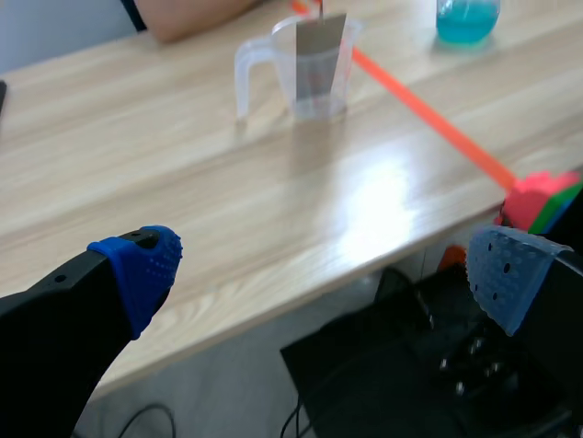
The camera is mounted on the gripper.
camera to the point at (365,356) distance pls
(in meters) Approximately 0.481 meters.
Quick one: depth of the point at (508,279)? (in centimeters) Roughly 9.0 centimeters.
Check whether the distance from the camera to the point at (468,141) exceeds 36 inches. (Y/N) N.
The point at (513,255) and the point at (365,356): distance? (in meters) About 0.433 meters.
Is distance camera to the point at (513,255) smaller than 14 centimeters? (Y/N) Y.
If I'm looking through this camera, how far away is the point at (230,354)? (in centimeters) Roughly 100.9 centimeters from the viewpoint.
